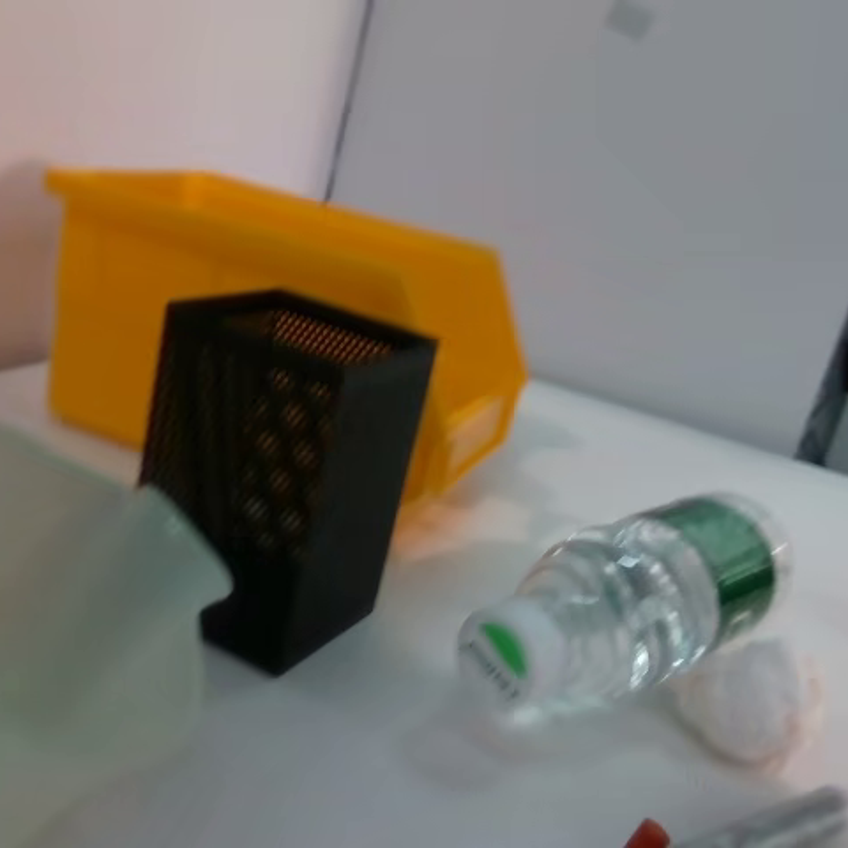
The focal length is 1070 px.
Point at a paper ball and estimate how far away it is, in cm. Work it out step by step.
Location: (749, 695)
Edges: (707, 743), (795, 654)
Apparent span = √((795 − 707)² + (743 − 654)²) = 125 px
True span ≈ 4.3 cm
Depth = focal length × true span / apparent span = 1070 × 4.3 / 125 = 36.8 cm
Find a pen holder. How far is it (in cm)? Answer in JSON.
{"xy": [294, 479], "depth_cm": 34.3}
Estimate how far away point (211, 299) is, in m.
0.374
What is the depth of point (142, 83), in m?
0.645
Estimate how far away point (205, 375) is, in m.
0.353
